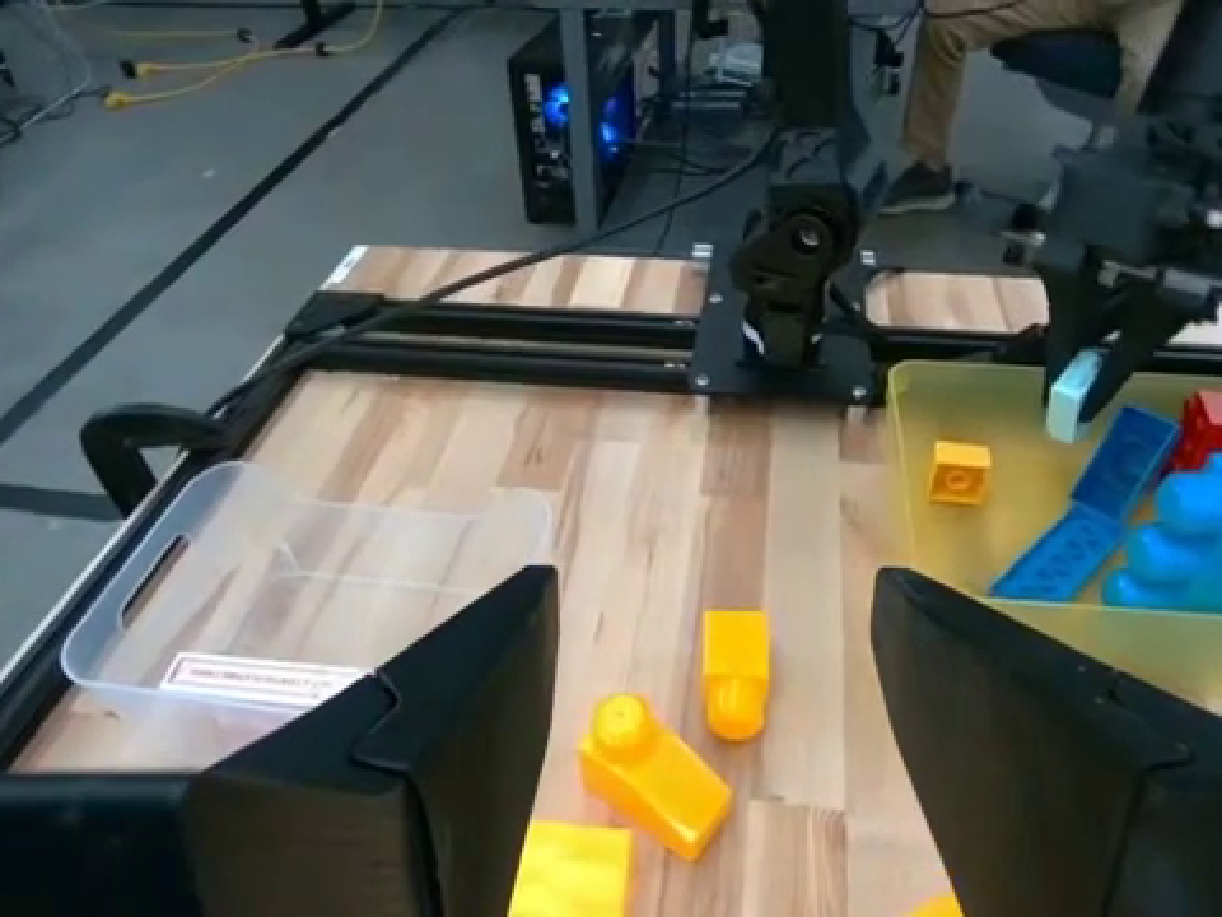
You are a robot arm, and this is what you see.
Operator: The pale blue block located at (1070, 385): which way does the yellow block located at (647, 773) have to move to get there, right or left?
Robot: Right.
Operator: Should the pale blue block located at (1070, 385) go down or up in the frame in order to reach the yellow block located at (647, 773)?
Robot: Down.
Operator: Suppose the fingers open to 2 centimetres. Is the yellow block located at (647, 773) narrow enough to slip between them? Return a boolean.
Robot: False
